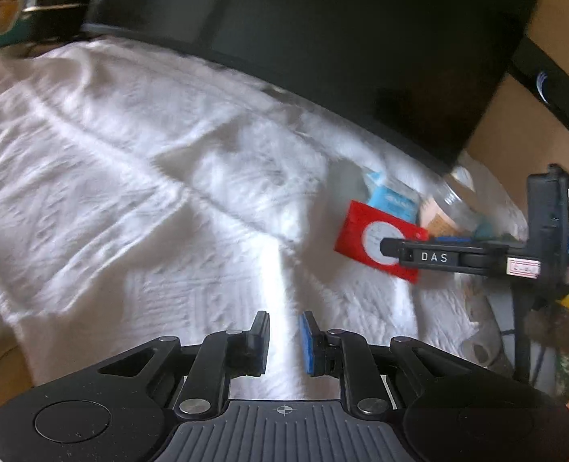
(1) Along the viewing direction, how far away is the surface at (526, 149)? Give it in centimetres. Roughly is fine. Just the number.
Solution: 41
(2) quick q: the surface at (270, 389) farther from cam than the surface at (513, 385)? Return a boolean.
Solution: True
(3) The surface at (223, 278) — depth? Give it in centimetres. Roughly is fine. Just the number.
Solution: 23
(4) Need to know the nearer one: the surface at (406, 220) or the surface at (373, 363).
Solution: surface at (373, 363)
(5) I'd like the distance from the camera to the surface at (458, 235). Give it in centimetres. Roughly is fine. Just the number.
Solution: 31
